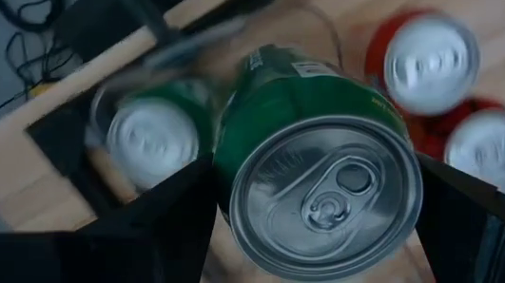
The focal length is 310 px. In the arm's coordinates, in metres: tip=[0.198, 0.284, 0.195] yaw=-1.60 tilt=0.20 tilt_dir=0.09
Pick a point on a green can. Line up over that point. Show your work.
Green can: at (316, 163)
Spot straight below the gripper: (303, 168)
Error right in the picture: about 0.001 m
Error up in the picture: about 0.009 m
Picture right, in the arm's axes = (cos(yaw), sin(yaw)) = (cos(-1.60), sin(-1.60)) = (-0.029, -1.000)
Picture up, in the arm's axes = (-sin(yaw), cos(yaw)) = (1.000, -0.029)
Move = error right * picture right + error up * picture up = 0.001 * (-0.029, -1.000) + 0.009 * (1.000, -0.029) = (0.009, -0.001) m
Target = tip + move = (0.198, 0.284) + (0.009, -0.001) = (0.207, 0.283) m
Distance to move = sqrt(0.009^2 + (-0.001)^2) = 0.009 m
Lined up already (within 0.02 m)? 0.009 < 0.02, so yes
